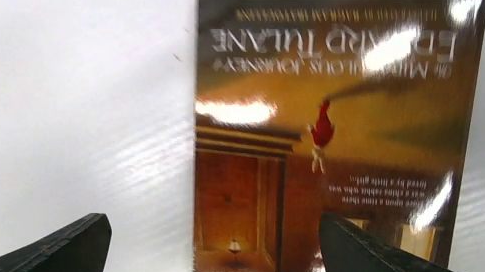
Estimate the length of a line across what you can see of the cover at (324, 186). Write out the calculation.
Actual span ≈ 12.4 cm
Opposite edges: (195, 183), (458, 191)
Span in pixels = √((458 - 195)² + (191 - 183)²) = 263 px
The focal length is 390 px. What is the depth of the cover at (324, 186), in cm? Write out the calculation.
Distance from the camera = focal length · actual span / span in pixels = 390 · 12.4 / 263 = 18.4 cm
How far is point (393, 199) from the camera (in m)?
0.184
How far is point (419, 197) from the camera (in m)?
0.182
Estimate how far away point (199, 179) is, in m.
0.196
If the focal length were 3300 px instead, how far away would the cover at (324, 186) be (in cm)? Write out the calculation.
Distance from the camera = focal length · actual span / span in pixels = 3300 · 12.4 / 263 = 155.6 cm
